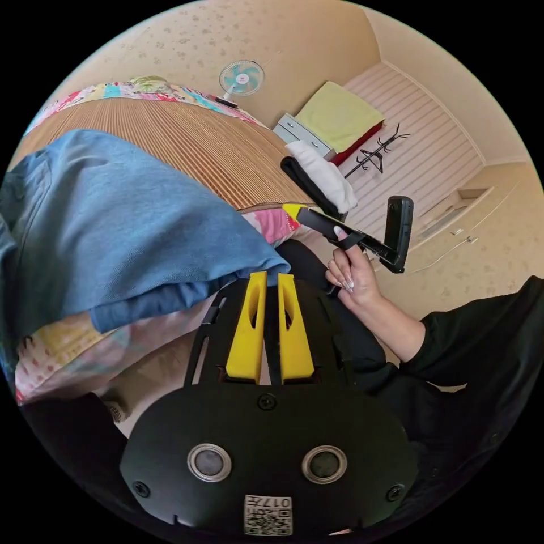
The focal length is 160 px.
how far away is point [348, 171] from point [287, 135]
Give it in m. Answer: 1.20
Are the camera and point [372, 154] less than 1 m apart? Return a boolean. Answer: False
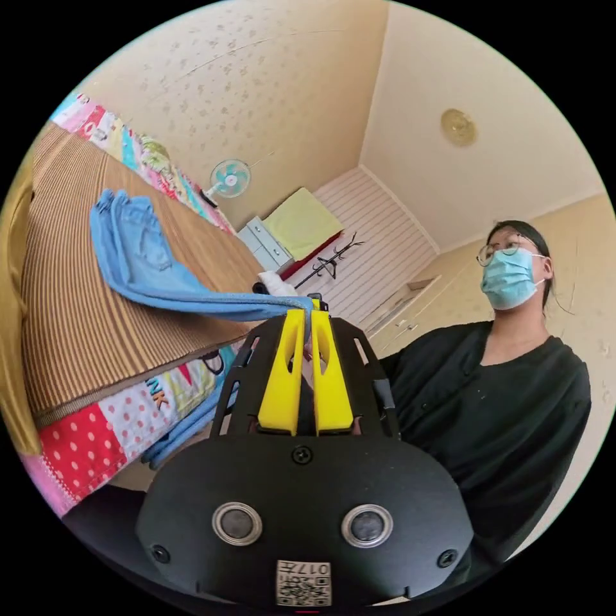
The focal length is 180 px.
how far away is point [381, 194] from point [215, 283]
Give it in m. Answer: 3.88
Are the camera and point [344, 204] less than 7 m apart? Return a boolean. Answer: True
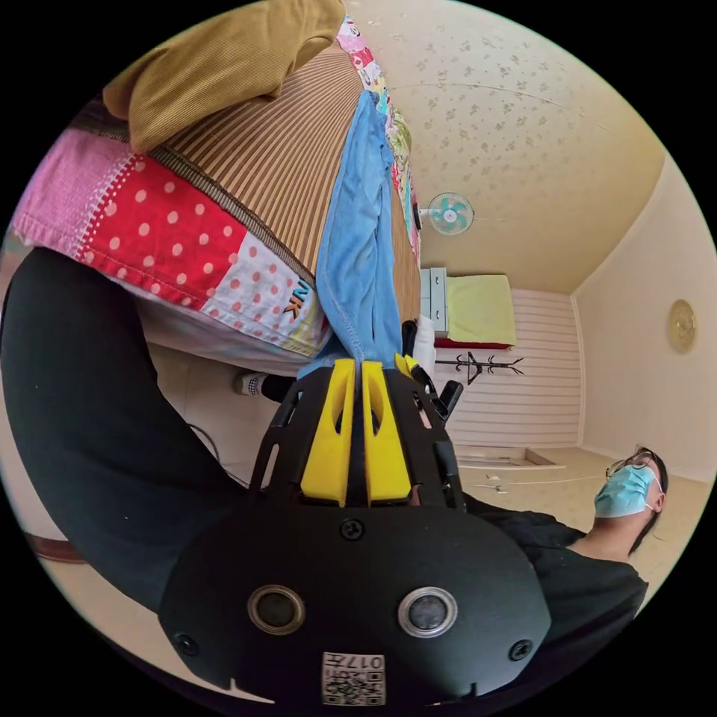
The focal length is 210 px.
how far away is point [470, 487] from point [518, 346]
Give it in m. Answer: 2.46
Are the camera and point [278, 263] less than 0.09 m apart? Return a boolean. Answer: False
